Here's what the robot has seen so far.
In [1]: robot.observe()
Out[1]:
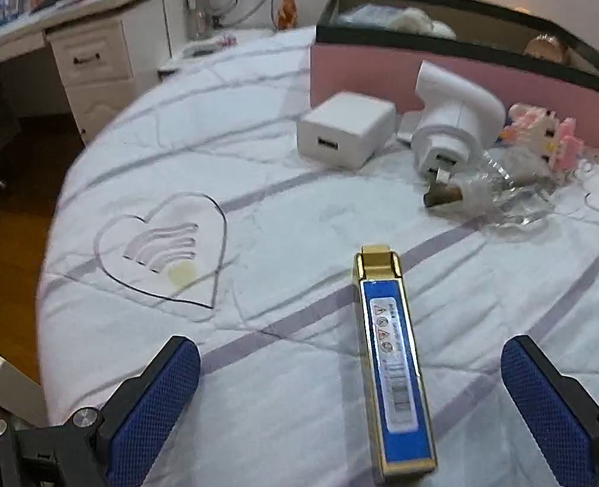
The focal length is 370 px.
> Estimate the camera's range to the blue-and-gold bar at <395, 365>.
0.100 metres
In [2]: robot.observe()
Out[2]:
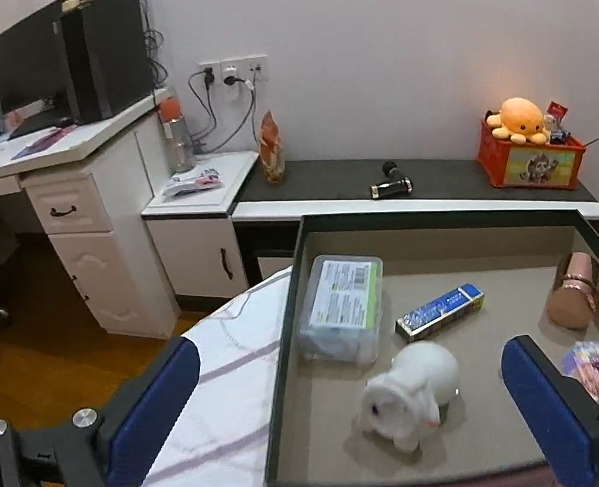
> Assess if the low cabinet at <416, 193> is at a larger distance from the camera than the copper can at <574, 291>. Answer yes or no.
yes
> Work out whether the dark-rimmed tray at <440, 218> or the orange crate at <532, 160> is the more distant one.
the orange crate
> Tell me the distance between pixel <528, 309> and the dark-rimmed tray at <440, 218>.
0.118 metres
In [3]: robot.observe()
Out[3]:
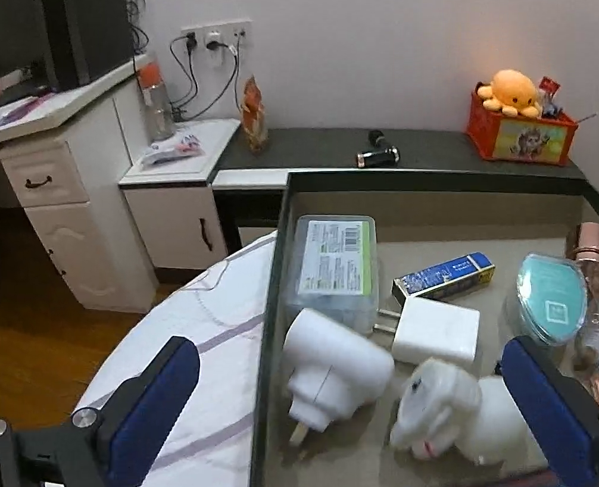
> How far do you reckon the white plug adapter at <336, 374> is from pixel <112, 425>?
0.120 metres
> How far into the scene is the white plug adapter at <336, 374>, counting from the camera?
0.170 metres
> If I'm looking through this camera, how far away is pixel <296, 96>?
1.172 metres
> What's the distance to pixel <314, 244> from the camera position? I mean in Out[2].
0.337 metres
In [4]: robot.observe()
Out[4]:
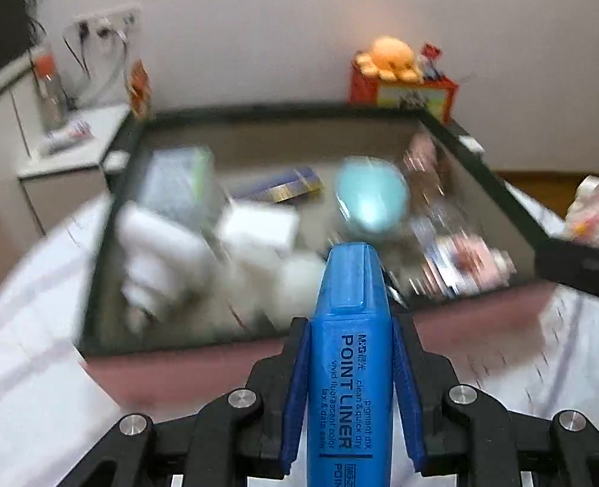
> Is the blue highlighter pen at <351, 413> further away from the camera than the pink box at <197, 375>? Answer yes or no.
no
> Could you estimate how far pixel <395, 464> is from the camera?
0.160 metres
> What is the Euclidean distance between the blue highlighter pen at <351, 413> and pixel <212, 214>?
0.206 metres
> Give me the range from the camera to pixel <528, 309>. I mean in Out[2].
0.275 metres
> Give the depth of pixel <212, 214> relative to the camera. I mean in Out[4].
0.272 metres
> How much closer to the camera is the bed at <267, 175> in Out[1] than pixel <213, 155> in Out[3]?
0.855 metres
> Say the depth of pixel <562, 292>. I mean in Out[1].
0.132 metres
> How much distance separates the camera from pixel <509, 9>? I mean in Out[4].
1.066 metres
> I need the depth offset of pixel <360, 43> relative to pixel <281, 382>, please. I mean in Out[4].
1.060 metres
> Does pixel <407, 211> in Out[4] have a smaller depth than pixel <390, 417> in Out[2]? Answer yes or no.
no
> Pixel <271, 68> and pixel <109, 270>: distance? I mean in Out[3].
0.829 metres
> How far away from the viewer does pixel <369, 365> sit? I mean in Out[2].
0.260 metres
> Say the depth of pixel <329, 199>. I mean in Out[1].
0.174 metres
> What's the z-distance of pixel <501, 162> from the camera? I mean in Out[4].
1.601 metres
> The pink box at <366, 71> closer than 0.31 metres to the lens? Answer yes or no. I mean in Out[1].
yes
